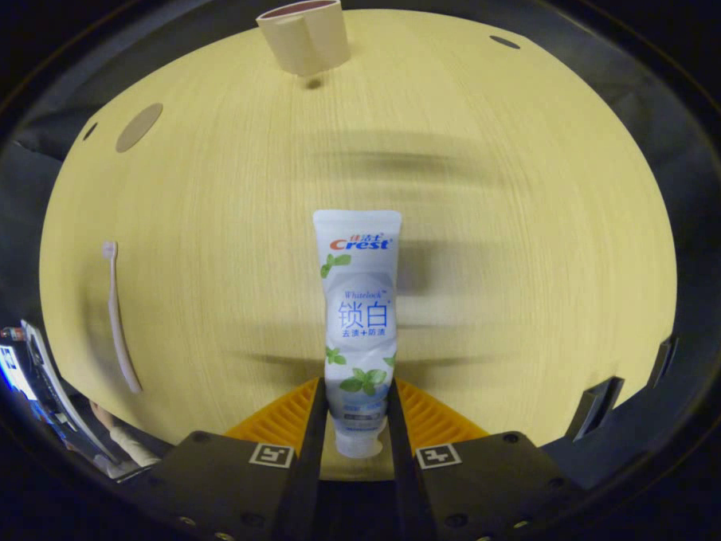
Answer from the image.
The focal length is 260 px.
1. Identify whichever of the toothpaste at (358,315) and the desk at (522,220) lies farther from the camera.
Options: the toothpaste | the desk
the desk
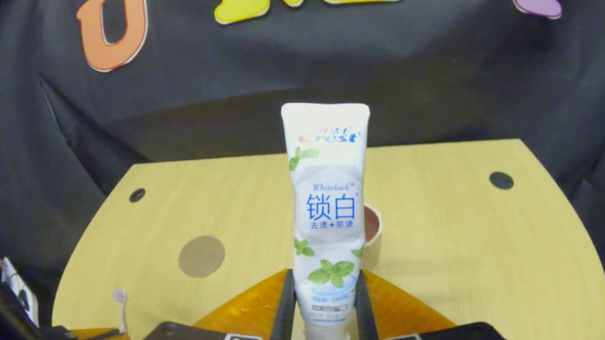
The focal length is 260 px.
2. Identify whichever of the spot at pixel (221,242) and the spot at pixel (310,196) lies farther from the camera.
Options: the spot at pixel (310,196) | the spot at pixel (221,242)
the spot at pixel (221,242)
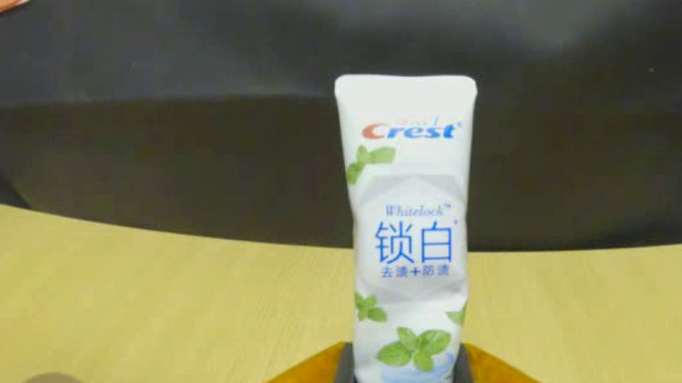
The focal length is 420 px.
3. Identify whichever of the toothpaste at (405,267) and the spot at pixel (534,282) lies farther from the camera.
Options: the toothpaste at (405,267) | the spot at pixel (534,282)
the spot at pixel (534,282)
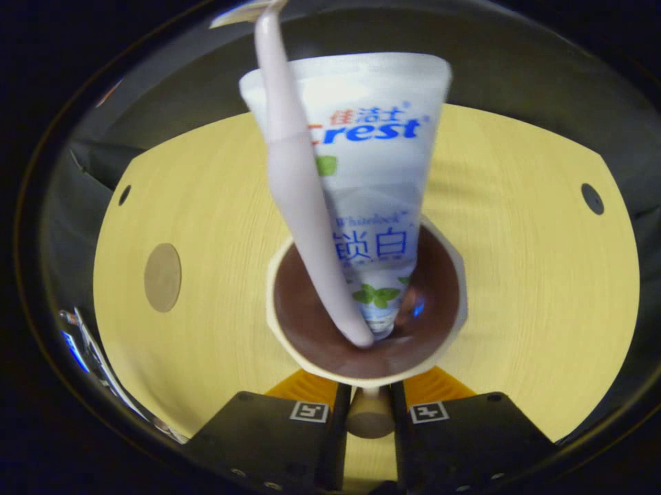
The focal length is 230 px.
4. Identify whichever of the spot at pixel (333,399) and the spot at pixel (210,394) lies farther from the camera.
Options: the spot at pixel (210,394) | the spot at pixel (333,399)
the spot at pixel (210,394)
